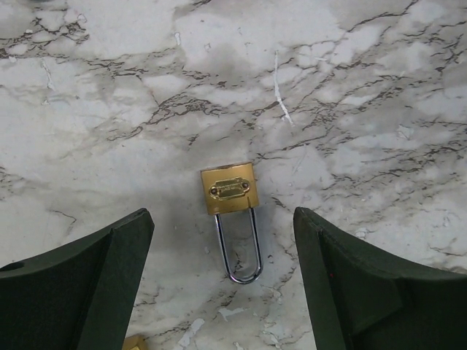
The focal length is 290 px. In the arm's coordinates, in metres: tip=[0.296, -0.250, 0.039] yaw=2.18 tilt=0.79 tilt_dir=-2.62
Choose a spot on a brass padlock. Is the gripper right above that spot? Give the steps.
Brass padlock: at (229, 185)
Going straight down, the gripper lands at: (221, 209)
Offset right in the picture ≈ 0.005 m
Offset up in the picture ≈ 0.014 m
Picture right, in the arm's axes = (cos(yaw), sin(yaw)) = (cos(2.18), sin(2.18)) = (-0.572, 0.820)
Picture up, in the arm's axes = (-sin(yaw), cos(yaw)) = (-0.820, -0.572)
Move = offset right × picture right + offset up × picture up = 0.005 × (-0.572, 0.820) + 0.014 × (-0.820, -0.572) = (-0.014, -0.004) m
Goal = tip + move = (0.296, -0.250) + (-0.014, -0.004) = (0.282, -0.254) m
Length of the move = √((-0.014)² + (-0.004)²) = 0.015 m
Lined up (within 0.02 m)? 0.015 < 0.02, so yes
